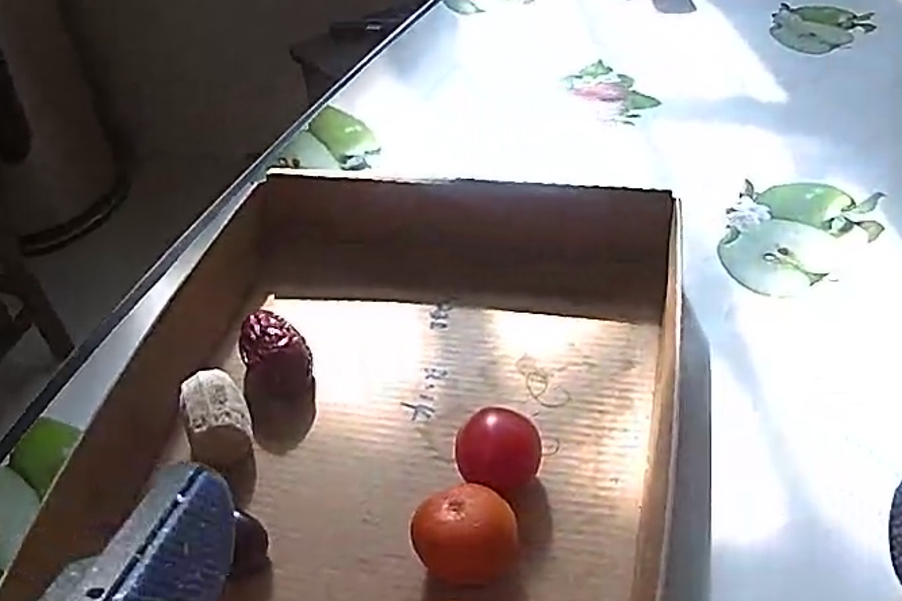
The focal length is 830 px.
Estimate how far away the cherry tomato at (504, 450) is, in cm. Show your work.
True size ≈ 2.9 cm
Opposite edges: (457, 433), (540, 463)
Size in pixels = √((540 - 457)² + (463 - 433)²) = 88 px
Depth = focal length · true size / size in pixels = 830 · 2.9 / 88 = 27.4 cm
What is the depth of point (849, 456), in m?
0.285
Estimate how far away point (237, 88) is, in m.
1.834
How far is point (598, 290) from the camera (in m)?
0.364
